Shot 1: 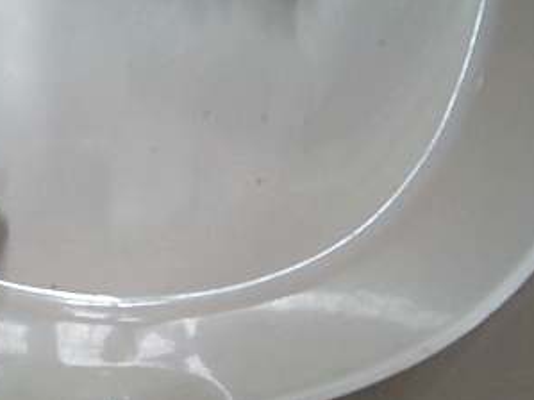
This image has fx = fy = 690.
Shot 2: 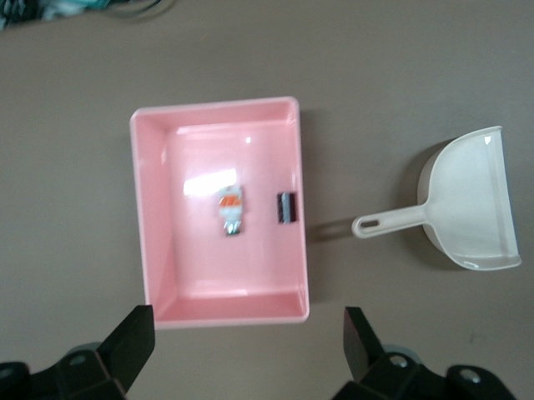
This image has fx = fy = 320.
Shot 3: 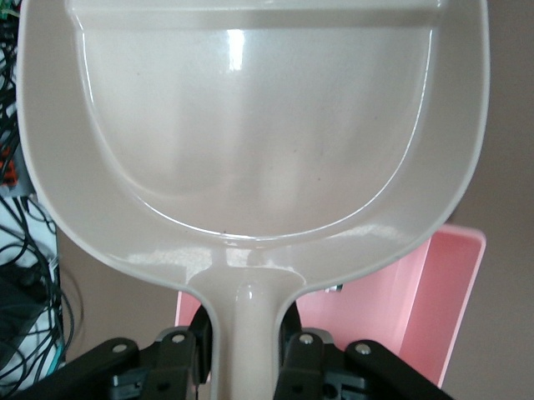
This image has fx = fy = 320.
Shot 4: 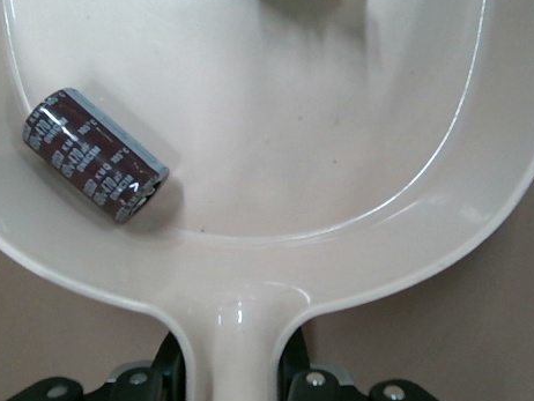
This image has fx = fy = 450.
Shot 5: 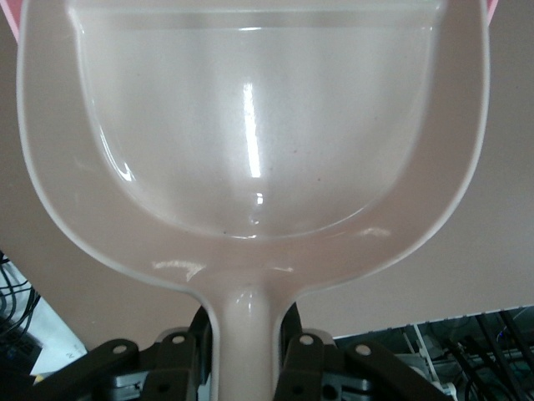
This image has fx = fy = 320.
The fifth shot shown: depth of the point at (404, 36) Around 19.3cm.
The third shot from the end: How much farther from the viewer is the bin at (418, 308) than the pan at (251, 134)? Around 23.9cm.
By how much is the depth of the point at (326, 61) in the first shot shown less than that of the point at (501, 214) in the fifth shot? 28.3cm.
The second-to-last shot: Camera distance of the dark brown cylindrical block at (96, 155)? Around 17.9cm.
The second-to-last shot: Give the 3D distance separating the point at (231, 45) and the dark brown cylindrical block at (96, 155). Around 7.4cm.
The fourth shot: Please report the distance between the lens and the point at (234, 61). Around 19.5cm.
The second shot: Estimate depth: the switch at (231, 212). Around 56.1cm.
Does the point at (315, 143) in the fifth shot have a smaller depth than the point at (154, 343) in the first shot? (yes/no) No.
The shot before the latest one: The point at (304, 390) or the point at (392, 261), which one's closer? The point at (304, 390).
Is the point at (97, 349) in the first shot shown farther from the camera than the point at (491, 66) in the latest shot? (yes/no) No.
